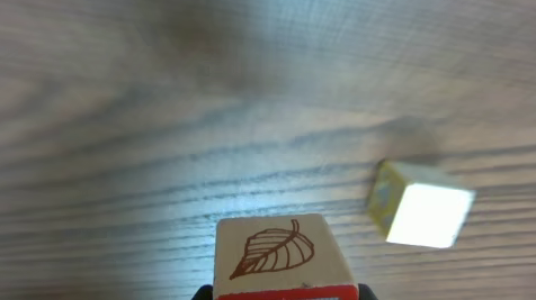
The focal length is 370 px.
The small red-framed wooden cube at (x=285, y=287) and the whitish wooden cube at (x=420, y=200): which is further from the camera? the whitish wooden cube
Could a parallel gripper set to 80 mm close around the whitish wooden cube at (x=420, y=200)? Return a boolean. true
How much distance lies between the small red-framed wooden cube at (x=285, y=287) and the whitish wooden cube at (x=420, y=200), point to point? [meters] 0.10 m
